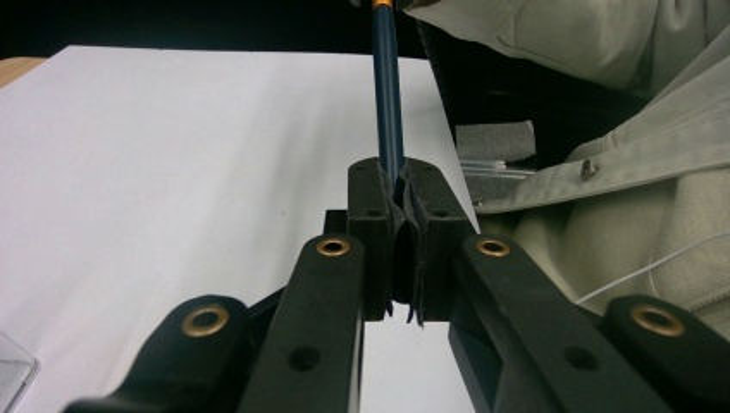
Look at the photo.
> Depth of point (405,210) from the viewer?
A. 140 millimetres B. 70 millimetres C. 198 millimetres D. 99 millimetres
D
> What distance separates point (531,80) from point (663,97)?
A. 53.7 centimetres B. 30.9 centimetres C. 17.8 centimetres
C
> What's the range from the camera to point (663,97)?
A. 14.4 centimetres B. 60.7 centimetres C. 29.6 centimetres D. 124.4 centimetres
C
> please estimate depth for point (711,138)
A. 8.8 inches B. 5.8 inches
A
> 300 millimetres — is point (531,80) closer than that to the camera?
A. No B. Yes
A
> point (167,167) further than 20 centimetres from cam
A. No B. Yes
B
